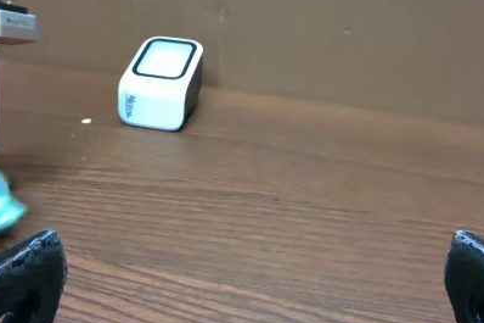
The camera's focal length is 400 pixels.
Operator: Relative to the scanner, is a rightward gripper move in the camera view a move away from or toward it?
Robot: Away from.
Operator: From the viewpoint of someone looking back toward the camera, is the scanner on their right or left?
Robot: Right.
